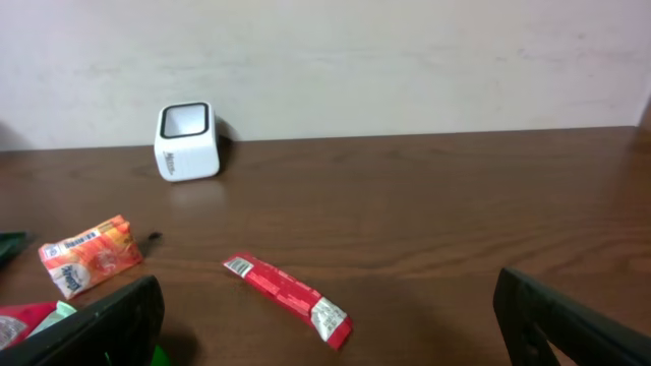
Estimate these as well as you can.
**my fingertips and the red stick packet at <281, 288>, less than 32 centimetres apart?**
yes

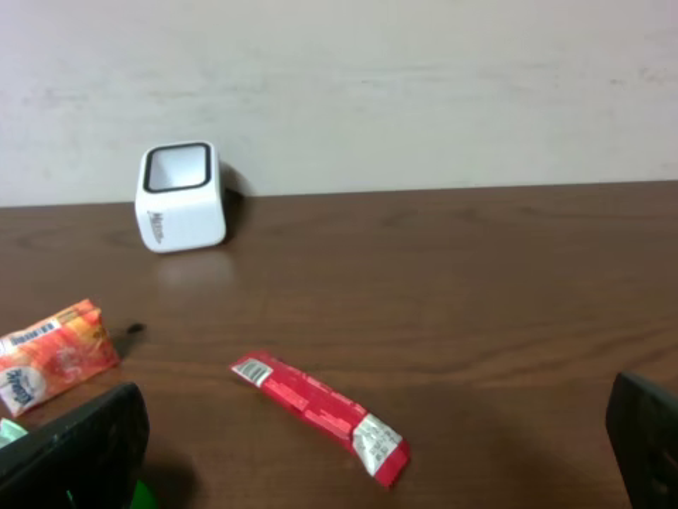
**my fingertips and the red stick packet at <290, 386>, less than 30 centimetres apart?**
yes

